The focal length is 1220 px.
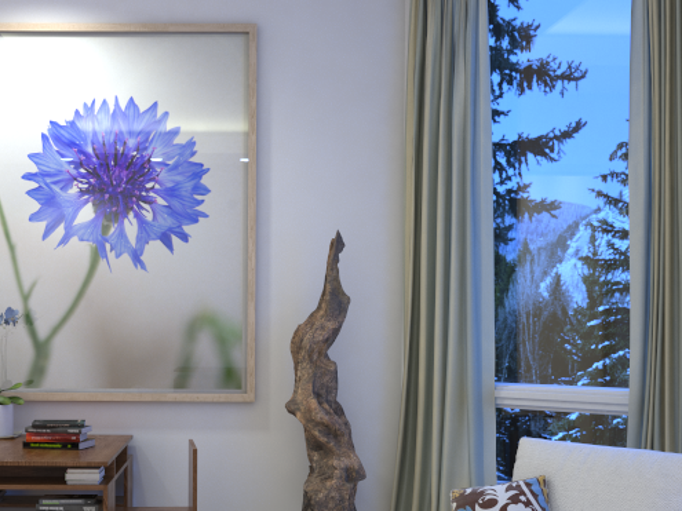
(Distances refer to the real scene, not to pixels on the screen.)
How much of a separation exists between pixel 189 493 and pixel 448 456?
3.18 feet

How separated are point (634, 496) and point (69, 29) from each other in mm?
2775

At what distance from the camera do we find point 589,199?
4.42m

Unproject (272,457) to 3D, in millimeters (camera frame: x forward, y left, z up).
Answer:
(4728, 268, -792)

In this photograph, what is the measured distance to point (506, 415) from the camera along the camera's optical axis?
177 inches

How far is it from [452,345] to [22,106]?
6.20 feet

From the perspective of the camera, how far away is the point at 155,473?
469 centimetres

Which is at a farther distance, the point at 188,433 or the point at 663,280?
the point at 188,433

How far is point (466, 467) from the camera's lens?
453cm

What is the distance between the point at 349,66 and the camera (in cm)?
483

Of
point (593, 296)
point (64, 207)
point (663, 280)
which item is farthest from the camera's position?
point (64, 207)

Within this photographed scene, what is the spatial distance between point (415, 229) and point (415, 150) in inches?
11.6

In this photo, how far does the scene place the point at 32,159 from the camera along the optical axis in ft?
15.4

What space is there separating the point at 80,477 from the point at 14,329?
1.06m

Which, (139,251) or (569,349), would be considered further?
(139,251)

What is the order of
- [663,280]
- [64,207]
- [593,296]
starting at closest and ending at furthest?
1. [663,280]
2. [593,296]
3. [64,207]

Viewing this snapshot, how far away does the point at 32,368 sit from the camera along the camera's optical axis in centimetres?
466

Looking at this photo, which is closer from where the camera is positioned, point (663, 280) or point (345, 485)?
point (663, 280)

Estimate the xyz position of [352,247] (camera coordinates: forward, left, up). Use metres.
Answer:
(4.80, -0.04, 0.03)

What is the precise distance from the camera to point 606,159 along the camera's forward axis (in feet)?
14.4

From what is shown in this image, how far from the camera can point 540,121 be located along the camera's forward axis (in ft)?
14.9

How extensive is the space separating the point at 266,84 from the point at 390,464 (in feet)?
5.11

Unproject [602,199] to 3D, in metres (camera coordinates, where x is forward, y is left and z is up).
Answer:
(4.38, -0.91, 0.19)
